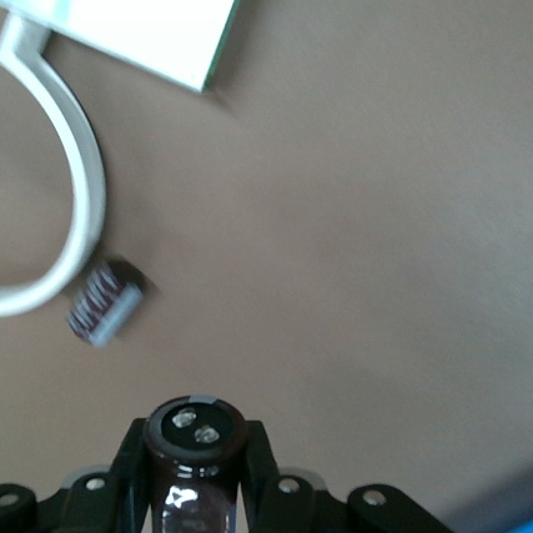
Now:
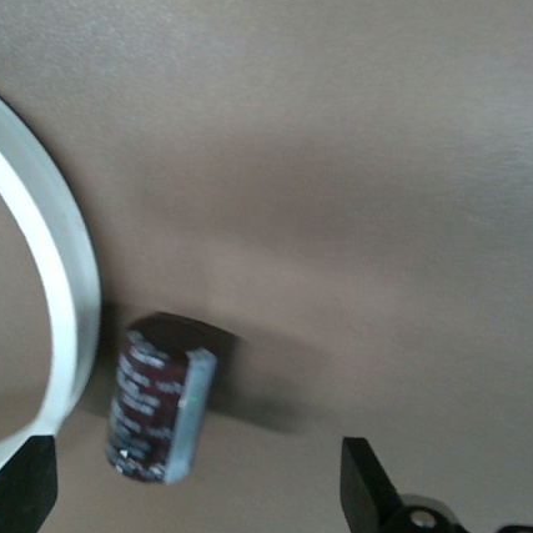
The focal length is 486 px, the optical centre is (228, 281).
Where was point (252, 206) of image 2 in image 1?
[191, 227]
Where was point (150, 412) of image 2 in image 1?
[100, 306]
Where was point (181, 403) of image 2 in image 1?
[115, 308]
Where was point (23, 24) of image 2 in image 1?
[116, 92]
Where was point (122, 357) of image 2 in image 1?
[94, 271]
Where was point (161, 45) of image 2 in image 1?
[178, 134]
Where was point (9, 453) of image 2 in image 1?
[12, 296]
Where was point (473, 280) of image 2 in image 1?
[282, 310]
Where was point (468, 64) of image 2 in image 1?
[314, 210]
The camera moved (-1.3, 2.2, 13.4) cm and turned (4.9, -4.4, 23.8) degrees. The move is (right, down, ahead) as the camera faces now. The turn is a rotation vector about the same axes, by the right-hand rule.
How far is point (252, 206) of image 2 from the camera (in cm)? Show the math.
Match in image 1: (191, 227)
Lens distortion: small
With the camera's turn undone = (191, 227) rotated by (-4.9, 4.4, -23.8) degrees = (217, 279)
Disparity in y = 279 - 206 = 73 px
Pixels from centre = 279 - 281 = -2 px
Depth = (focal length * move down - pixels from centre * move ahead) / disparity = (486 * 2.2 - (-2) * 13.4) / 73 = (1069.2 - (-26.8)) / 73 = 1096 / 73 = 15.0 cm
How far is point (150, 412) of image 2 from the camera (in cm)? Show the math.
Match in image 1: (100, 306)
Lens distortion: small
With the camera's turn undone = (100, 306) rotated by (-4.9, 4.4, -23.8) degrees = (166, 388)
Disparity in y = 388 - 412 = -24 px
Pixels from centre = 388 - 281 = 107 px
Depth = (focal length * move down - pixels from centre * move ahead) / disparity = (486 * 2.2 - 107 * 13.4) / (-24) = (1069.2 - 1433.8) / (-24) = -364.6 / (-24) = 15.2 cm
